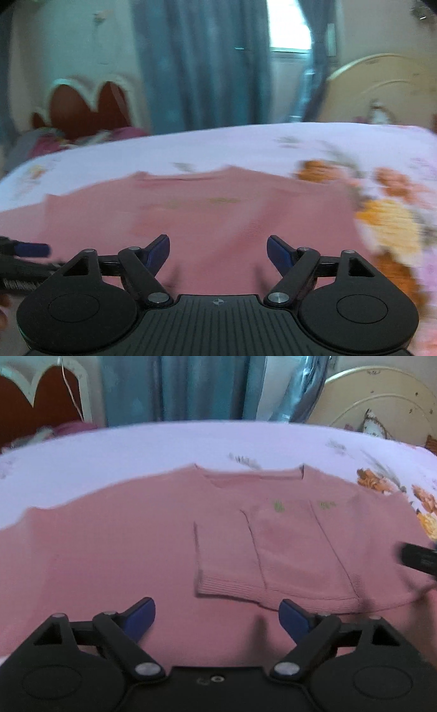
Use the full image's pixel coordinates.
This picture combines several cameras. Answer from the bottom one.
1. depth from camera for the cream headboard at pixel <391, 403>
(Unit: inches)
The cream headboard at pixel <391, 403> is at a depth of 43.8 in.
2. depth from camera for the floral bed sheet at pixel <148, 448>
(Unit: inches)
The floral bed sheet at pixel <148, 448> is at a depth of 14.6 in.
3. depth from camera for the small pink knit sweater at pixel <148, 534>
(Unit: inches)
The small pink knit sweater at pixel <148, 534> is at a depth of 9.0 in.
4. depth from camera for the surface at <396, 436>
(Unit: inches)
The surface at <396, 436> is at a depth of 51.0 in.
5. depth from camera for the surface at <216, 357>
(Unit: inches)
The surface at <216, 357> is at a depth of 37.3 in.
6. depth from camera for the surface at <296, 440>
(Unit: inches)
The surface at <296, 440> is at a depth of 16.8 in.
